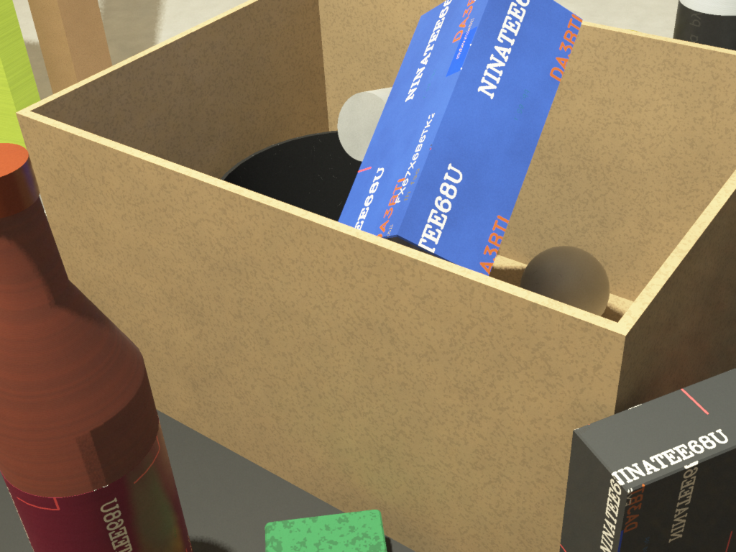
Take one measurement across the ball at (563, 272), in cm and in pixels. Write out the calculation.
Physical size ≈ 6.0 cm
Edge pixels: (530, 260), (608, 289)
Size in the image = √((608 − 530)² + (289 − 260)²) = 83 px
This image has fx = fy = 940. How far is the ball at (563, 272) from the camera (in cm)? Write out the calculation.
Distance from the camera = focal length × physical size ÷ size in the image = 940 × 6.0 ÷ 83 = 68.0 cm
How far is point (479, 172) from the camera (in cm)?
51.1
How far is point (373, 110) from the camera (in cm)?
64.7
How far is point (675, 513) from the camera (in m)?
0.397
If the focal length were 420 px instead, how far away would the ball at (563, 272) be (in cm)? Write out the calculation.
Distance from the camera = focal length × physical size ÷ size in the image = 420 × 6.0 ÷ 83 = 30.4 cm
